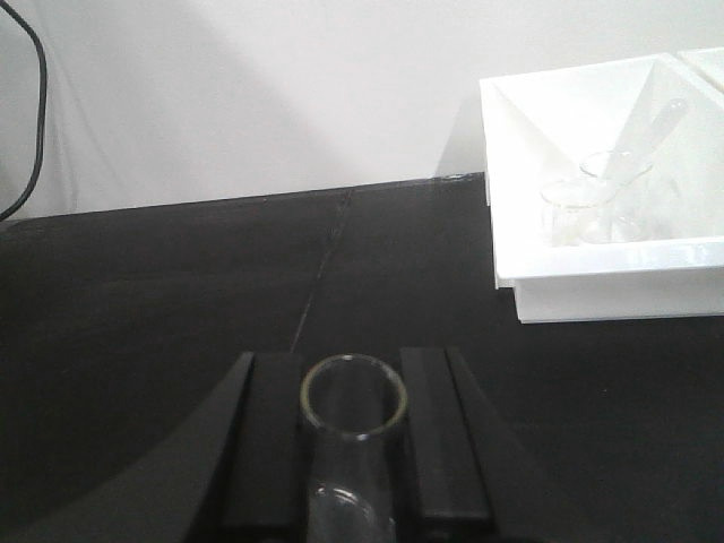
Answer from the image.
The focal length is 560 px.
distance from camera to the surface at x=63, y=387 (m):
0.44
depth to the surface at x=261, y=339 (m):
0.44
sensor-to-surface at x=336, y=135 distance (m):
0.62
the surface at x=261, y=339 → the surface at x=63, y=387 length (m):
0.16
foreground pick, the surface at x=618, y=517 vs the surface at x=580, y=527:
surface at x=580, y=527
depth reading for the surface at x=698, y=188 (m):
0.36
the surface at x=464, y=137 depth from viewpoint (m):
0.60
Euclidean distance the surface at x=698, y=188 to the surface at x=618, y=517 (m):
0.21
